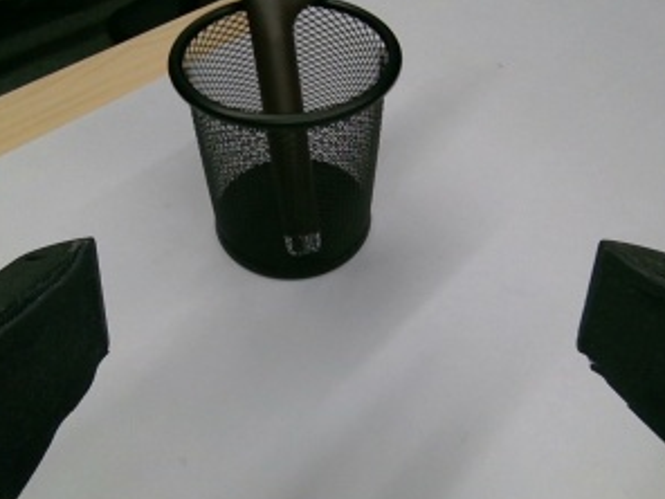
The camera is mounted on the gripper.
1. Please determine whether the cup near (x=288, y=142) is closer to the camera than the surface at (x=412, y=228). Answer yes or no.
yes
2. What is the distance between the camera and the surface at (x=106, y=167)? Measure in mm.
286 millimetres, roughly.
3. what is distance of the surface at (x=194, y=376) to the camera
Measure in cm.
Estimated at 20.8 centimetres.
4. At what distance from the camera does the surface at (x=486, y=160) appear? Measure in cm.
About 29.7 centimetres.
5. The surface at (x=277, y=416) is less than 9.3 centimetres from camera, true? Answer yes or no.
no
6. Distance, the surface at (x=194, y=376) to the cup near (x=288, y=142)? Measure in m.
Around 0.109 metres, point to point.
